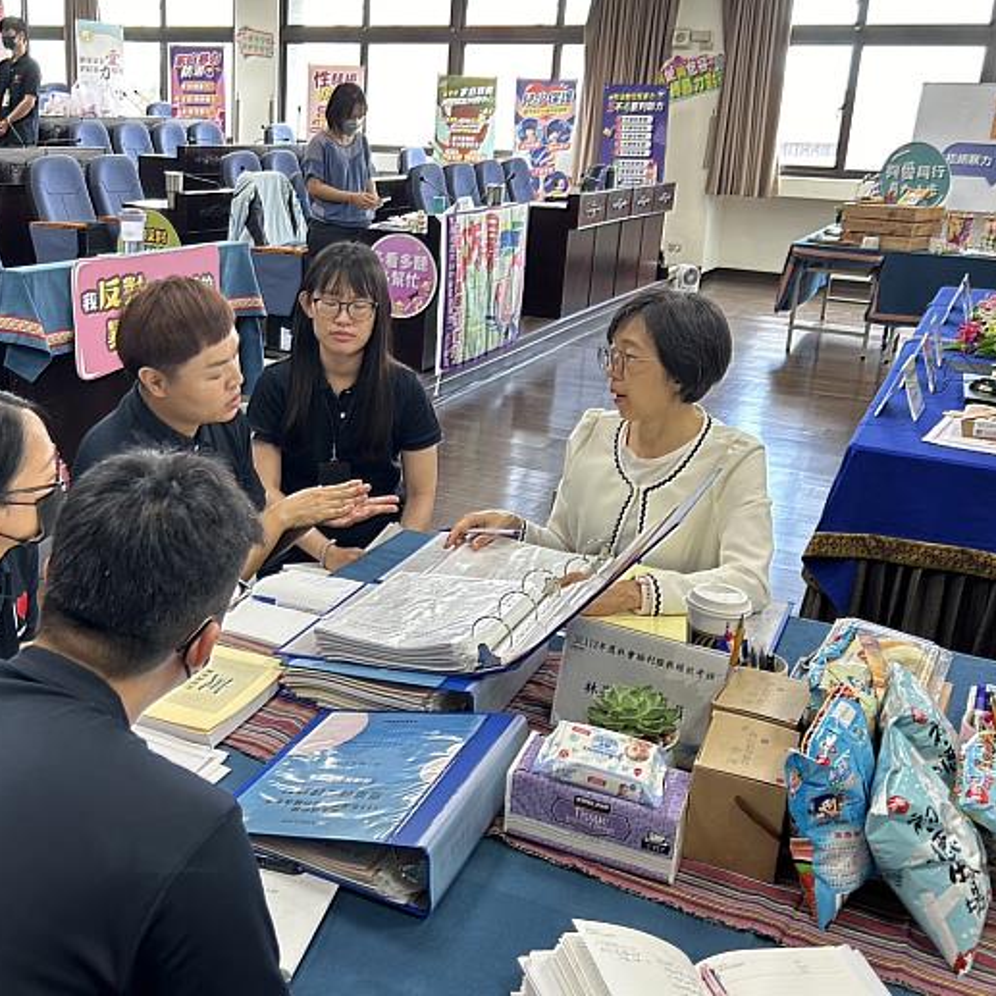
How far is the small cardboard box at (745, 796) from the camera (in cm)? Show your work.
Opposite edges: (750, 717), (728, 872)
Actual size: about 15.9 cm
Size in the image = sqrt((750 - 728)^2 + (872 - 717)^2) = 157 px
Focal length: about 1070 px
Depth = focal length * actual size / size in the image = 1070 * 15.9 / 157 = 108.4 cm
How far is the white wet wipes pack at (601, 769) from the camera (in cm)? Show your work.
Opposite edges: (540, 745), (665, 779)
Actual size: about 13.4 cm
Size in the image = sqrt((665 - 540)^2 + (779 - 745)^2) = 130 px
Depth = focal length * actual size / size in the image = 1070 * 13.4 / 130 = 110.3 cm
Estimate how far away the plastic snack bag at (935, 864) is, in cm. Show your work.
Opposite edges: (888, 728), (963, 972)
Actual size: about 23.8 cm
Size in the image = sqrt((963 - 888)^2 + (972 - 728)^2) = 255 px
Depth = focal length * actual size / size in the image = 1070 * 23.8 / 255 = 99.9 cm
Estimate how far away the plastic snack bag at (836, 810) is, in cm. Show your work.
Opposite edges: (830, 696), (830, 925)
Actual size: about 21.9 cm
Size in the image = 925 - 696 = 229 px
Depth = focal length * actual size / size in the image = 1070 * 21.9 / 229 = 102.3 cm
